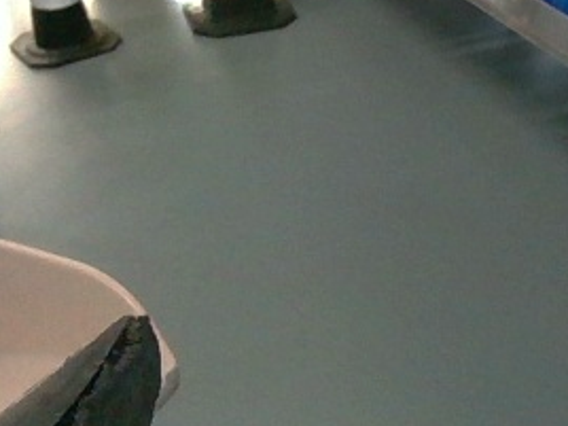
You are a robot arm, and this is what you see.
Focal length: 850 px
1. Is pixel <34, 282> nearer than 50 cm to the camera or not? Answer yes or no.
Yes
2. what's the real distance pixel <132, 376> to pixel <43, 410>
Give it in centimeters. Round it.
1 cm
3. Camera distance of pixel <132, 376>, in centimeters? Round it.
10 cm
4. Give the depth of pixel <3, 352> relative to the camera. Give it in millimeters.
293 mm
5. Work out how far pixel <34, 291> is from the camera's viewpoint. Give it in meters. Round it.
0.29 m
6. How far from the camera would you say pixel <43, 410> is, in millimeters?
89 mm
